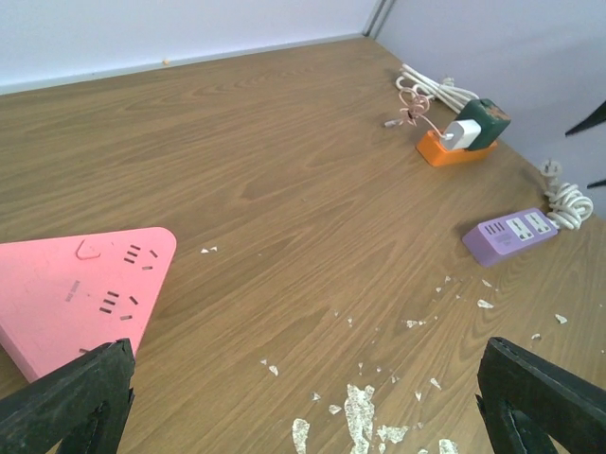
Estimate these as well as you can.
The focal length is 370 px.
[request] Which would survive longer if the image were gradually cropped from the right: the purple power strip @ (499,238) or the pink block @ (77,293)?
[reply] the pink block
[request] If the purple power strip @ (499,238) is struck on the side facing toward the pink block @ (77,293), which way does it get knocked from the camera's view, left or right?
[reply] right
